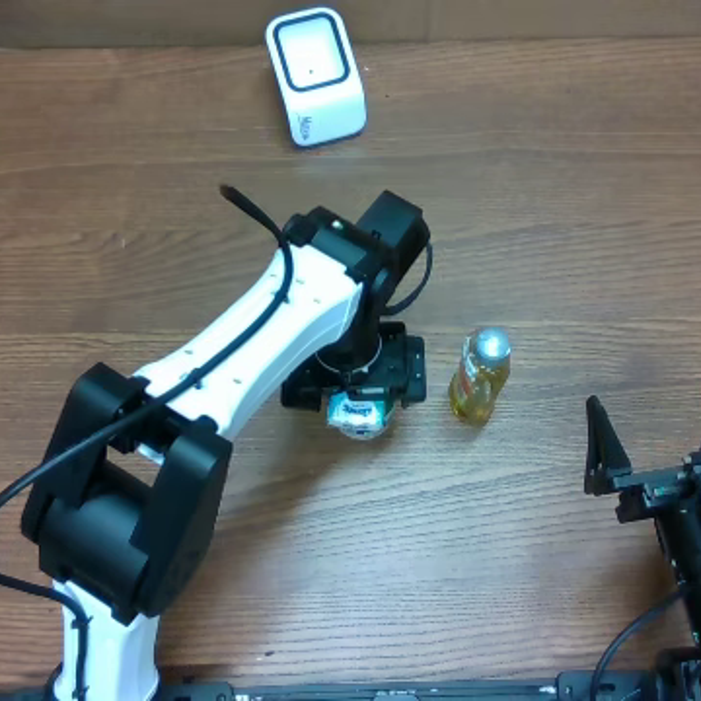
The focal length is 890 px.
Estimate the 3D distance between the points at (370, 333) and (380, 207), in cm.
10.2
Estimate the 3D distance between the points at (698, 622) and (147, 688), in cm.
41.8
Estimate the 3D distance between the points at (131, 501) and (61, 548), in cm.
4.6
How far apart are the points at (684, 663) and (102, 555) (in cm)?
43.5
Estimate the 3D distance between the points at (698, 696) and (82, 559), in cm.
44.4
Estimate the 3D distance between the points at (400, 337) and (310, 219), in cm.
19.7
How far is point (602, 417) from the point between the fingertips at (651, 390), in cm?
5.8
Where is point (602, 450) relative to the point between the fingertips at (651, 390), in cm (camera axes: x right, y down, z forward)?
-5.4, 4.6, -4.6
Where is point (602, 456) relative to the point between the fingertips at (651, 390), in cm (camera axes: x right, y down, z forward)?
-5.5, 5.0, -5.0
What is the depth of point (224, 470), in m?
0.48
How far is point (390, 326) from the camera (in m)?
0.80
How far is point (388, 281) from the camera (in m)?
0.64
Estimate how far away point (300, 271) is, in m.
0.59
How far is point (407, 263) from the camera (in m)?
0.73
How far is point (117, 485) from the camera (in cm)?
50.7
